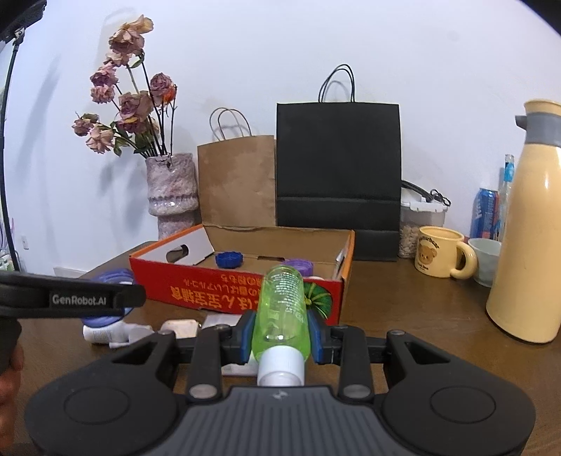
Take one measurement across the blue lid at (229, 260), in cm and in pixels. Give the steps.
Physical size: about 5.3 cm
Endpoints: (215, 260), (242, 260)
Apparent size = 242 - 215 = 27 px
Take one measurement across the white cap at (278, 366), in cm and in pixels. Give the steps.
Physical size: about 1.9 cm
Endpoints: (258, 366), (304, 366)
Apparent size = 304 - 258 = 46 px
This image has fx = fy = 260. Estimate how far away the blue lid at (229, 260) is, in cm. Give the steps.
Depth = focal length * physical size / apparent size = 260 * 5.3 / 27 = 51.0 cm
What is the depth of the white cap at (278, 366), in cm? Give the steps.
Depth = focal length * physical size / apparent size = 260 * 1.9 / 46 = 10.7 cm
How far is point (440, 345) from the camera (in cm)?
25.5
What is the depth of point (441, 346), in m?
0.252
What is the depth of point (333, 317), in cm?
29.3
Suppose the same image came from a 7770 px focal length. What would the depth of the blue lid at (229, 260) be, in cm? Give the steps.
Depth = focal length * physical size / apparent size = 7770 * 5.3 / 27 = 1525.2 cm
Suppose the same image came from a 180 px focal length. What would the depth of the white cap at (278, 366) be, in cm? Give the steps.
Depth = focal length * physical size / apparent size = 180 * 1.9 / 46 = 7.4 cm
